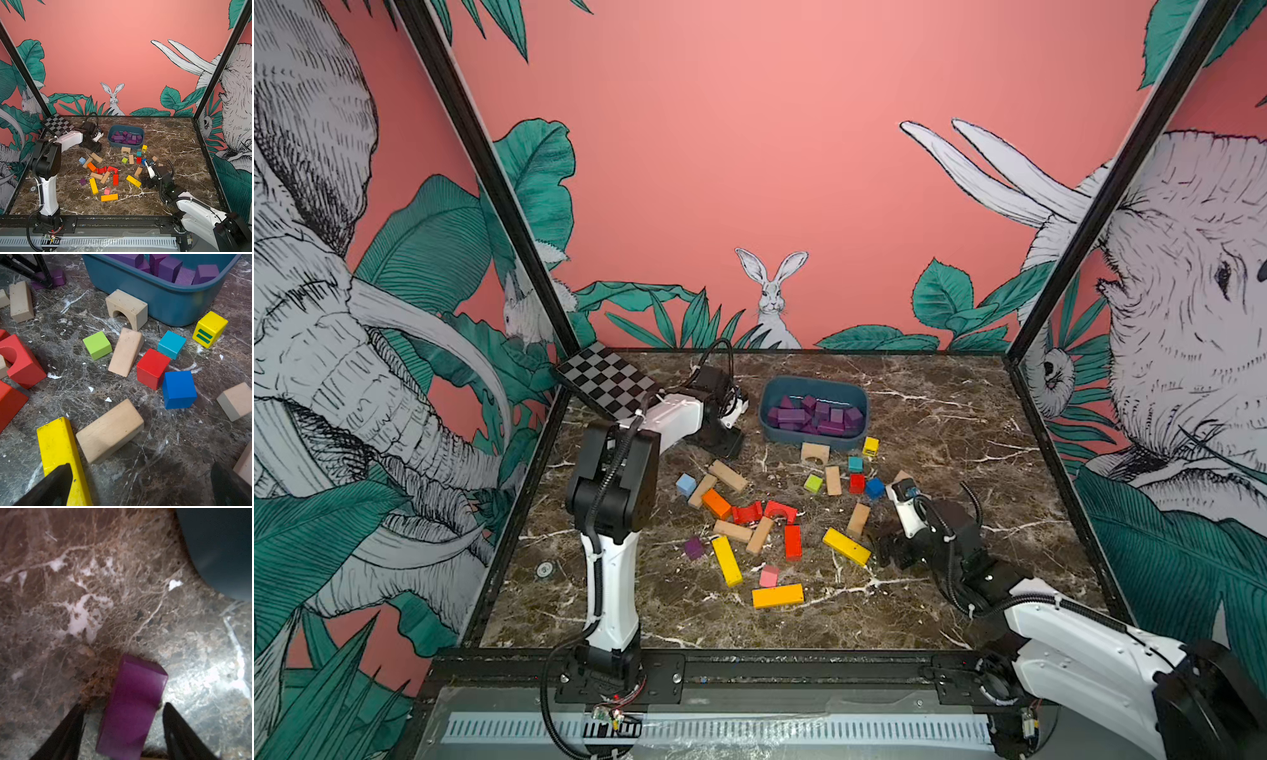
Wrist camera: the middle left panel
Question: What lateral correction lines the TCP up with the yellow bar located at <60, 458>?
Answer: Best guess: 8 cm left.

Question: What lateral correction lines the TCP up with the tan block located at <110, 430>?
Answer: Best guess: 3 cm left.

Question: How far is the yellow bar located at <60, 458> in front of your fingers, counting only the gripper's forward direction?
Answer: Approximately 4 cm.

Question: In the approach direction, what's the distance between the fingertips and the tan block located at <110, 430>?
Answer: About 4 cm along the axis.

